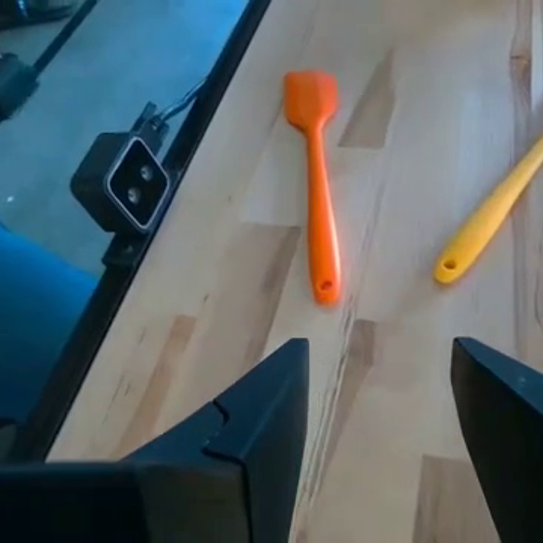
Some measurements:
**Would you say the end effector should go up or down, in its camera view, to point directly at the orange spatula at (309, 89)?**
up

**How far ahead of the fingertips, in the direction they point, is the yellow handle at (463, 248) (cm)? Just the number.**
15.8

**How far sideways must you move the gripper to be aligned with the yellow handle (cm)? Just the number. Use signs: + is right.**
+5.6

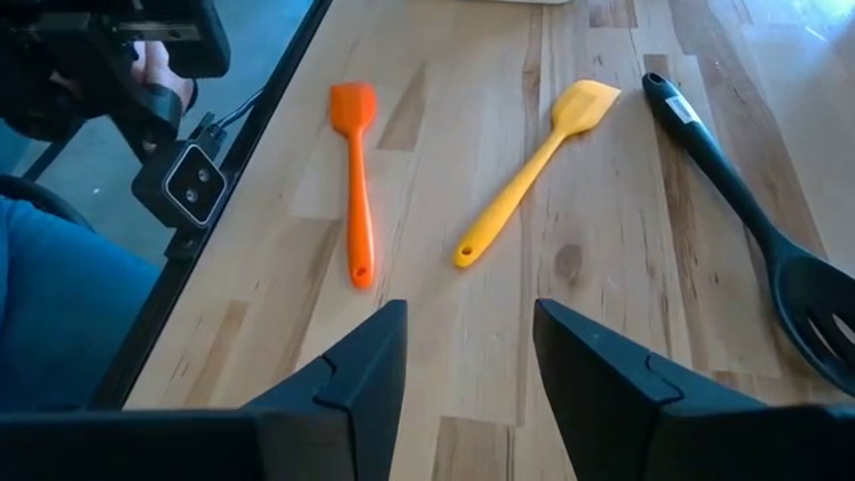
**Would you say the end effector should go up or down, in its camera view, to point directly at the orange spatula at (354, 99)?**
up

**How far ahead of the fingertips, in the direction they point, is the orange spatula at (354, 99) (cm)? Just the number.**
28.9

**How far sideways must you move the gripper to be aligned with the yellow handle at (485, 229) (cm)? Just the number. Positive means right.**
+2.2

